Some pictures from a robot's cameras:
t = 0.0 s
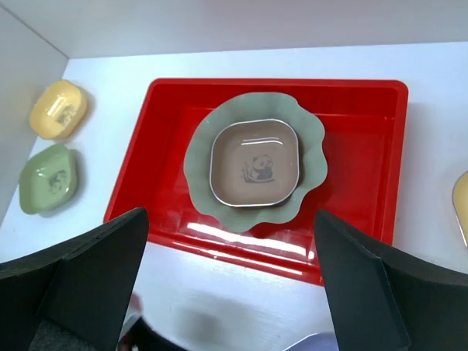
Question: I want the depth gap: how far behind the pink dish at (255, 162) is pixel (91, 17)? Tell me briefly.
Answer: Close to 11.9 centimeters.

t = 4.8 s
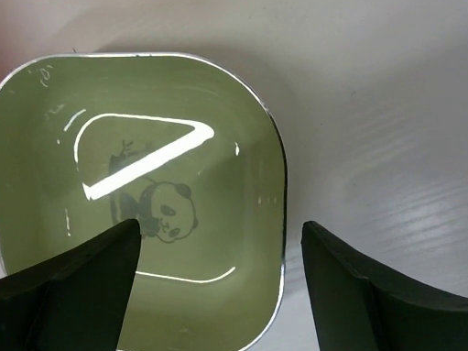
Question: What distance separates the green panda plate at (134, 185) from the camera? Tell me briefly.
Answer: 19.3 centimeters or so.

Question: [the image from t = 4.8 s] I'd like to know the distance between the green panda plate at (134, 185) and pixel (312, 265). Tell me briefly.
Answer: About 10.6 centimeters, straight-line.

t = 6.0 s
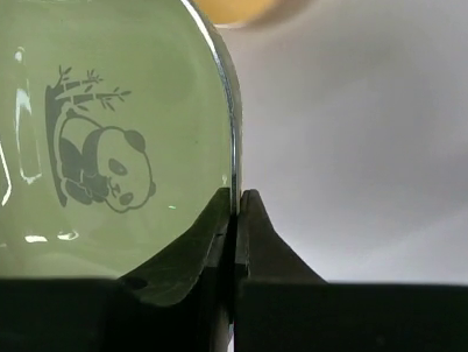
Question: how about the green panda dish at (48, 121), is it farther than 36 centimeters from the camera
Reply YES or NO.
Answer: NO

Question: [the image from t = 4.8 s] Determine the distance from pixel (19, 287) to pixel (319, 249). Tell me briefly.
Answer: Straight line: 8.7 centimeters.

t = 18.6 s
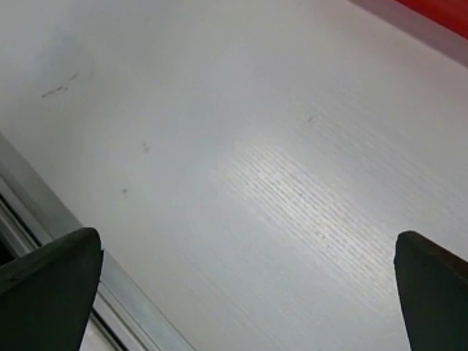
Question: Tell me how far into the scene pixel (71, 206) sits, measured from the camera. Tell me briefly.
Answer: Looks like 45.0 centimeters.

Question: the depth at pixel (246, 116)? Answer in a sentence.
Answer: That's 41.8 centimeters.

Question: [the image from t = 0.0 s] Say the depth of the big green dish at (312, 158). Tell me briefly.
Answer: Approximately 44.3 centimeters.

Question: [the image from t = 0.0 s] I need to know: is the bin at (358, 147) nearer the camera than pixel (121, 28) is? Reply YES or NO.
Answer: YES

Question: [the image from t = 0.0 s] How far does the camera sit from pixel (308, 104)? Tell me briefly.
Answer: About 49.6 centimeters from the camera.

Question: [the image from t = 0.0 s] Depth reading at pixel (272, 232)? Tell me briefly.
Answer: Around 48.2 centimeters.

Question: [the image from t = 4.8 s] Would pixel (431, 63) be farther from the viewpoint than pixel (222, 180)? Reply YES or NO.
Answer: NO

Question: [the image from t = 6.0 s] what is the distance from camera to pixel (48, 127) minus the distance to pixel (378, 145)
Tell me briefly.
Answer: About -13.3 centimeters.

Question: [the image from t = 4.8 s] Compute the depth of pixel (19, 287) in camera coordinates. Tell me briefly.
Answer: Depth: 7.7 centimeters.

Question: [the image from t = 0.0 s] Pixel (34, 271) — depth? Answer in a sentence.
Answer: It's 7.1 centimeters away.

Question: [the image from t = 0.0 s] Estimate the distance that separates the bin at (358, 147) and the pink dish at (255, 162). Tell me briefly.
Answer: 16.6 centimeters

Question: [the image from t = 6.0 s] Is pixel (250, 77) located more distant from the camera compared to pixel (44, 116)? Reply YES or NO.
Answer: YES

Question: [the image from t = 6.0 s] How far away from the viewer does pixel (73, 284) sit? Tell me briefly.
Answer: Roughly 3.5 centimeters.

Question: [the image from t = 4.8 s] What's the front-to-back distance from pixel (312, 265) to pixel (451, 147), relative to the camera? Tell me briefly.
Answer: Around 2.8 centimeters deeper.

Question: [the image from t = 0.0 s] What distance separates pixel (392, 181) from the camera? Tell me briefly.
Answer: Roughly 37.5 centimeters from the viewpoint.

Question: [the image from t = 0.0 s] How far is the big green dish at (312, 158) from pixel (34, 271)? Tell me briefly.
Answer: About 40.8 centimeters.

